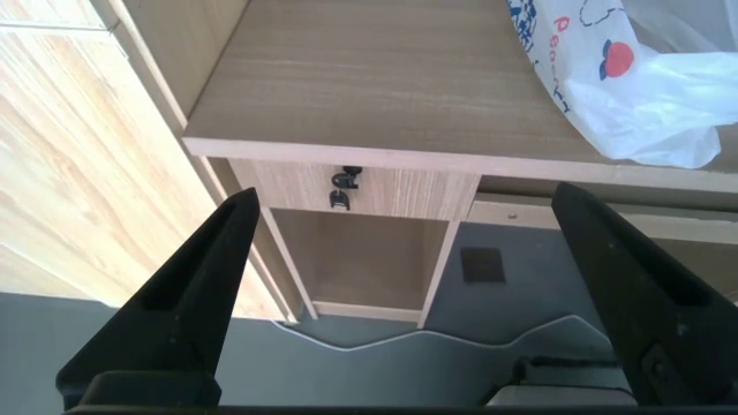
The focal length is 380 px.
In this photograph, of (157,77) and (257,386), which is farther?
(257,386)

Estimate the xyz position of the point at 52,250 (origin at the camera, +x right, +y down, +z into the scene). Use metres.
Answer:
(-0.574, 0.065, 0.715)

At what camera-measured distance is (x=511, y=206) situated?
482mm

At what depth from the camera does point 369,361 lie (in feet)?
3.160

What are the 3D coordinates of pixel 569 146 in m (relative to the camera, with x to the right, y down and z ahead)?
(0.206, -0.069, 0.393)

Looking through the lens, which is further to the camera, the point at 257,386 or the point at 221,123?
the point at 257,386

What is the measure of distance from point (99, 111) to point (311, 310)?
0.674 meters

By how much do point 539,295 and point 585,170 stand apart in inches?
29.89

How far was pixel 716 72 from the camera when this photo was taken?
29.3 centimetres

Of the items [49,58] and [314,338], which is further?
[314,338]

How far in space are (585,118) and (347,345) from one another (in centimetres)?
79.9

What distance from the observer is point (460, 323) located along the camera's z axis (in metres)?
1.014

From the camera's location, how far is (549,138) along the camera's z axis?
39.9 centimetres

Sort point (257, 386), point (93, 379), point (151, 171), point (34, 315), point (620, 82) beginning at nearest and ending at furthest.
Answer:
point (93, 379), point (620, 82), point (151, 171), point (257, 386), point (34, 315)

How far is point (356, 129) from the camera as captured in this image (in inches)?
16.08

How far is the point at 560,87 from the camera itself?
36.3cm

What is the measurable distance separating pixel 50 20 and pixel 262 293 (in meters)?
0.567

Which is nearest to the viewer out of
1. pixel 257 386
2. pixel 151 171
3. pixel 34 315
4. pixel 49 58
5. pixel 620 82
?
pixel 620 82

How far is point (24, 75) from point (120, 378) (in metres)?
0.440

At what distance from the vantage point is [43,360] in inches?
38.49

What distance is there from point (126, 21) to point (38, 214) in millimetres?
439

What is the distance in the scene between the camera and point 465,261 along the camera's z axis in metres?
1.113

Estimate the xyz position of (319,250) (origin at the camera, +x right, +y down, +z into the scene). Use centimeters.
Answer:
(-11.2, 8.7, 95.4)
